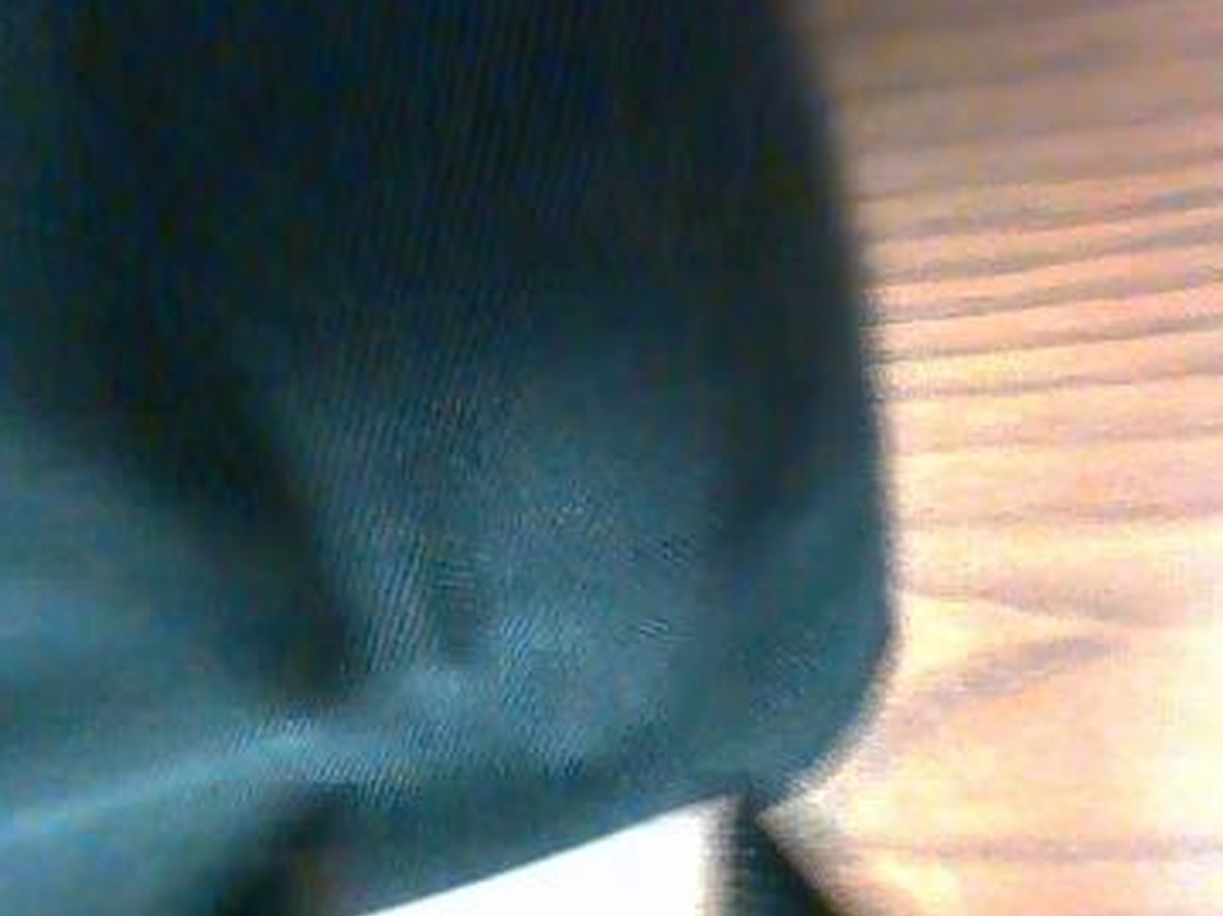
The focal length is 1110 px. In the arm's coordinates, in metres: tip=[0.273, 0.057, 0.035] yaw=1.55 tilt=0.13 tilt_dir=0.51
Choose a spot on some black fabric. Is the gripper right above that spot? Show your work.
Black fabric: pixel (158, 413)
Where the gripper would land: (497, 558)
Error right in the picture: about -0.037 m
Error up in the picture: about 0.020 m
Picture right, in the arm's axes = (cos(yaw), sin(yaw)) = (cos(1.55), sin(1.55)) = (0.021, 1.000)
Picture up, in the arm's axes = (-sin(yaw), cos(yaw)) = (-1.000, 0.021)
Move = error right * picture right + error up * picture up = -0.037 * (0.021, 1.000) + 0.020 * (-1.000, 0.021) = (-0.021, -0.037) m
Goal = tip + move = (0.273, 0.057) + (-0.021, -0.037) = (0.252, 0.020) m
Length of the move = sqrt((-0.021)^2 + (-0.037)^2) = 0.043 m
Lined up (within 0.02 m)? 0.043 >= 0.02, so no
